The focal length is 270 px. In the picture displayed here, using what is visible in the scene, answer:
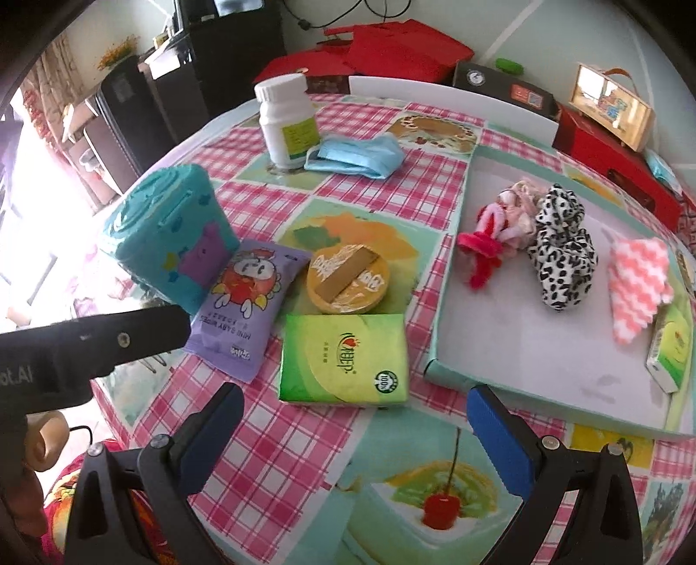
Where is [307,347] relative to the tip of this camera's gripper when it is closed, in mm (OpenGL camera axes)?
(-23, 16, -1)

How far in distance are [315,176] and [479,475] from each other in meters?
0.28

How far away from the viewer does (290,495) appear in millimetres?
110

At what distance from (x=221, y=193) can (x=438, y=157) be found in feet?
0.80

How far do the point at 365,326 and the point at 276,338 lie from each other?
0.199 ft

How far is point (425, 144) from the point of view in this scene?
0.27m

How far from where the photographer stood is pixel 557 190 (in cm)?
13.0

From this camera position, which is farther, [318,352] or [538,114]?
[538,114]

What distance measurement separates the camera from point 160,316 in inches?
3.38

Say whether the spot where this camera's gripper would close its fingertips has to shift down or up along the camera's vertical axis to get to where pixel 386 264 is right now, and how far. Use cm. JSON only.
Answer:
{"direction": "up", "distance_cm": 6.2}

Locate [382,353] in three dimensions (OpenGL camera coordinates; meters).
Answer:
(0.014, -0.023, -0.126)

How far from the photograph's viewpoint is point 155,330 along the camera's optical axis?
0.08 metres

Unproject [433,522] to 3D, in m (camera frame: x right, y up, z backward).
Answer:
(0.041, -0.109, -0.097)

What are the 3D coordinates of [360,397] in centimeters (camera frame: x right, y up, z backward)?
(0.4, -4.2, -11.8)

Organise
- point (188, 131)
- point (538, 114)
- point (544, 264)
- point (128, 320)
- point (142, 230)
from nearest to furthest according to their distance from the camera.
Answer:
point (128, 320), point (142, 230), point (544, 264), point (538, 114), point (188, 131)

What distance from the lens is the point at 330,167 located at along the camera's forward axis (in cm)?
23.4

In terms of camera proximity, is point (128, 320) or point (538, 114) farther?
point (538, 114)

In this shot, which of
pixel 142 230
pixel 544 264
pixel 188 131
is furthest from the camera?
pixel 188 131

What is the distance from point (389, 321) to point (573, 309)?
0.14 meters

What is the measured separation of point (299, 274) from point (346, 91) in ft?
2.08

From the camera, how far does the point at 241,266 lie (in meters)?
0.17

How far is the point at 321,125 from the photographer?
31.2 cm

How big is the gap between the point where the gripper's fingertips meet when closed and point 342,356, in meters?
0.01

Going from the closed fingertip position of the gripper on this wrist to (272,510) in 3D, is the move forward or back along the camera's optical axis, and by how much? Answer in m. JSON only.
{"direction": "back", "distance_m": 0.024}

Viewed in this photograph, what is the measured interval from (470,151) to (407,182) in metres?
0.12

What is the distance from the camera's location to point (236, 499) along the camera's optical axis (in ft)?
0.35

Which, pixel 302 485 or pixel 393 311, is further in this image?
pixel 393 311
